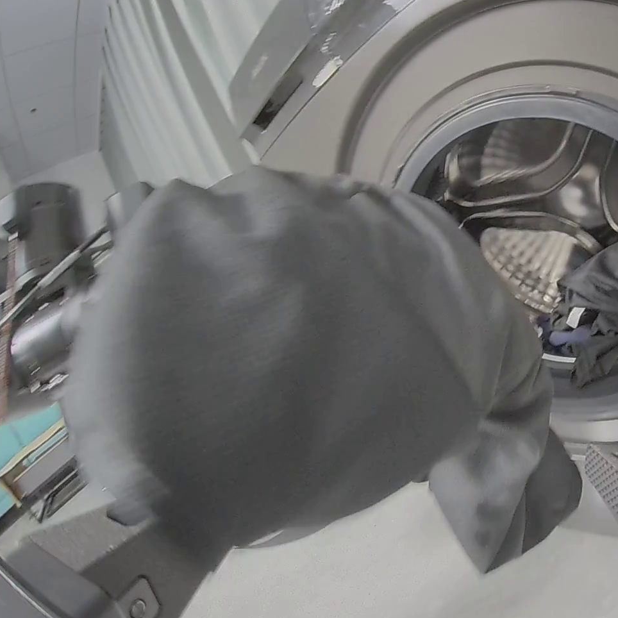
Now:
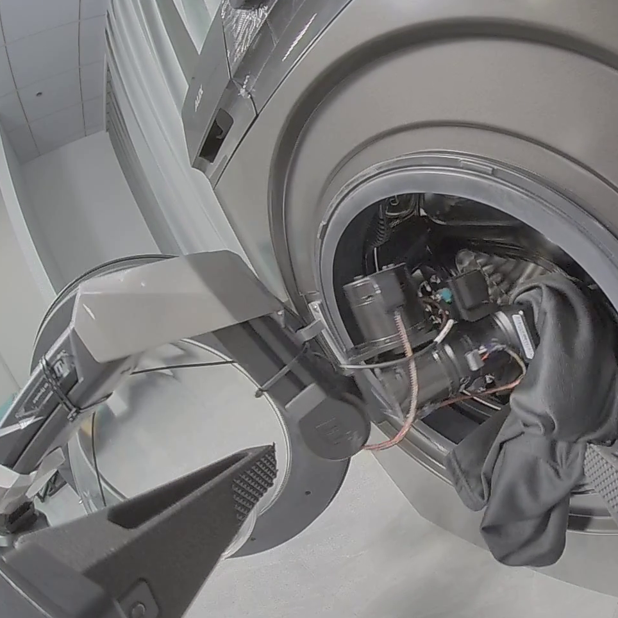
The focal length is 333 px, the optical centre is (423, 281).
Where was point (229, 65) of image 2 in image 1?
[311, 25]
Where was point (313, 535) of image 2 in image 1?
[342, 535]
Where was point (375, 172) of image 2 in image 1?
[465, 107]
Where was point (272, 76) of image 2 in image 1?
[360, 32]
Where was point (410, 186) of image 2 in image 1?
[500, 115]
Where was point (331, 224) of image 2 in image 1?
[409, 164]
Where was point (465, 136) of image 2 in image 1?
[549, 70]
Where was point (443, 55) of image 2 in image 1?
[533, 9]
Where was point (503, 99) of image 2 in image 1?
[581, 40]
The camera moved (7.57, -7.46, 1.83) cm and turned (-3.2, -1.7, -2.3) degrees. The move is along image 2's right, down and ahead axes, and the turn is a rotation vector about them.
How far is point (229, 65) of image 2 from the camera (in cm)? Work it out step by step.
In image 1: (311, 25)
Lens distortion: too large to triangulate
Estimated depth ≈ 23.3 cm
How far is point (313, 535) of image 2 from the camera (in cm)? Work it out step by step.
In image 1: (342, 535)
Lens distortion: too large to triangulate
Estimated depth ≈ 67.1 cm
